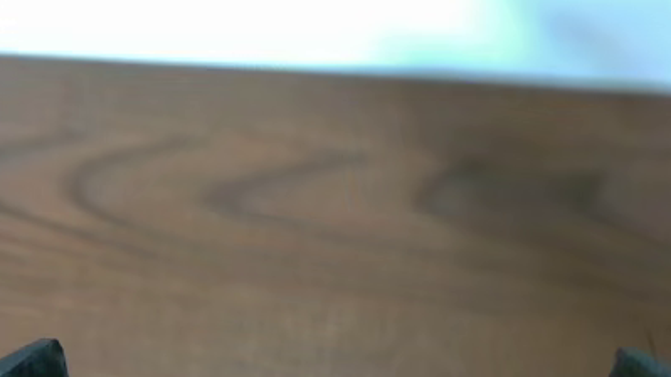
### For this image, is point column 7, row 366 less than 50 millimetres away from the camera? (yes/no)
no

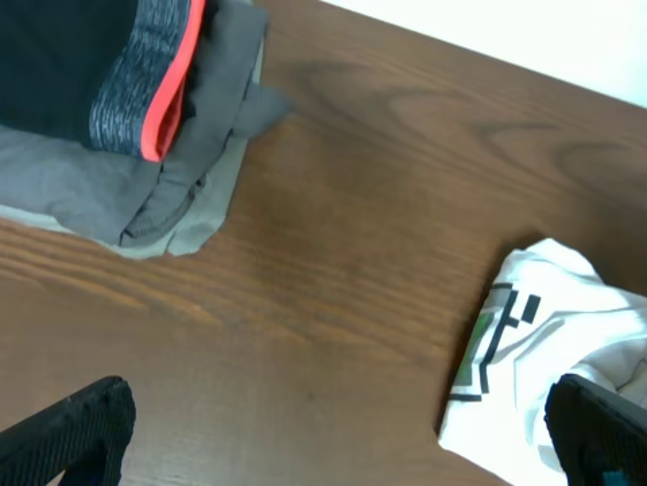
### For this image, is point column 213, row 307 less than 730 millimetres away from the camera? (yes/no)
yes

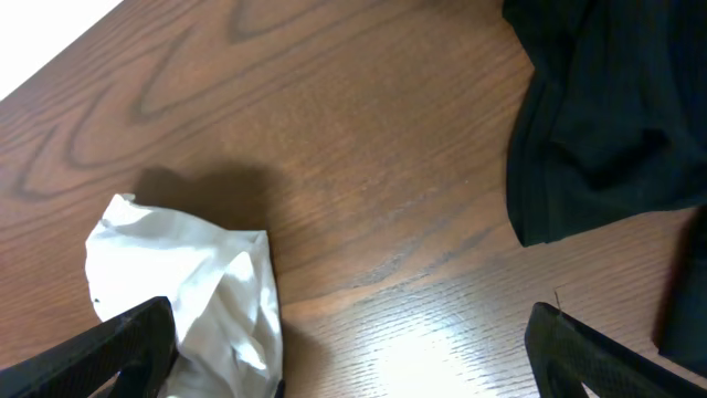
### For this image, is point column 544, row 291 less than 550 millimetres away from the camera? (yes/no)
yes

